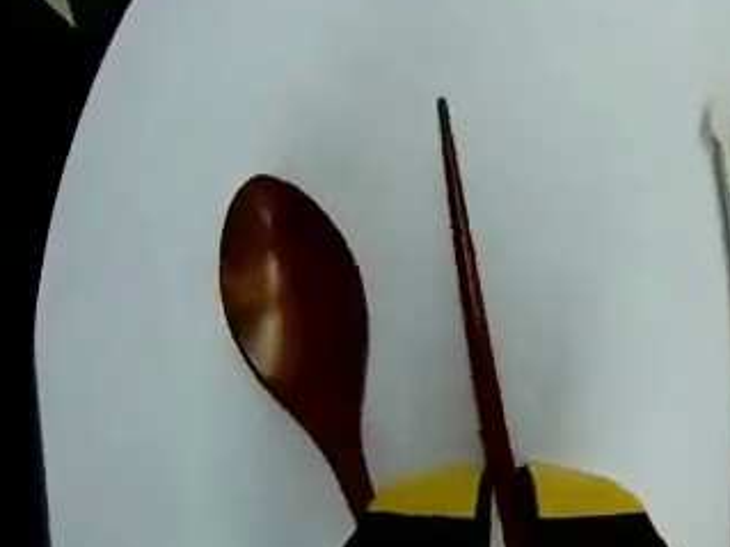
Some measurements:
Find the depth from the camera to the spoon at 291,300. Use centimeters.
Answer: about 12.3 centimetres
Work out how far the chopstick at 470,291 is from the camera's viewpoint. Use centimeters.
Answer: about 12.9 centimetres
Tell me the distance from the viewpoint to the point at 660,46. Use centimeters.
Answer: about 12.5 centimetres
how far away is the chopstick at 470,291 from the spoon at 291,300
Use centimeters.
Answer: about 4.8 centimetres
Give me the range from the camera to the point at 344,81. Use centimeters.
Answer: about 14.5 centimetres
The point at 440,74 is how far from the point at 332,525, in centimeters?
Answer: about 13.9 centimetres
